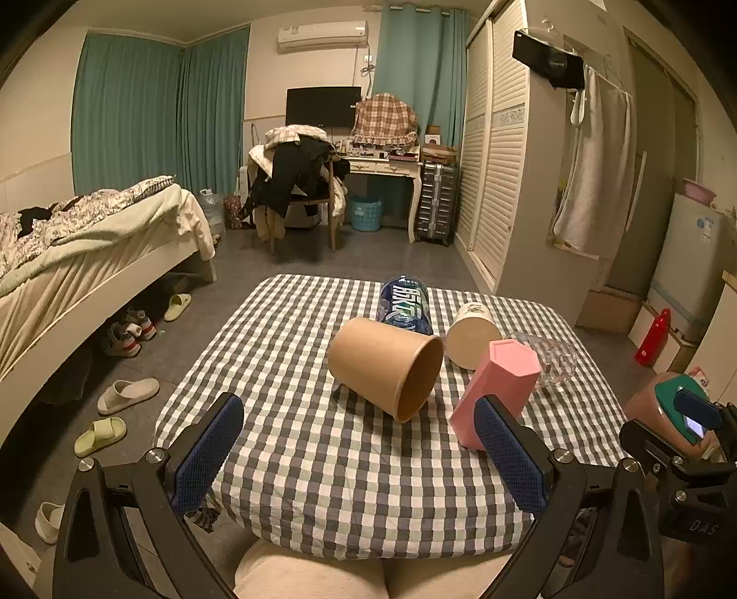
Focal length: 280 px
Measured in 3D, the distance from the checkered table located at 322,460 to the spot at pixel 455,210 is 106.7 inches.
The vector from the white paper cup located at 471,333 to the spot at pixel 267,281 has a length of 14.3 inches.
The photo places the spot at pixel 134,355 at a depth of 38.7 inches.
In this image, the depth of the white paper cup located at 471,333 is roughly 12.3 inches.
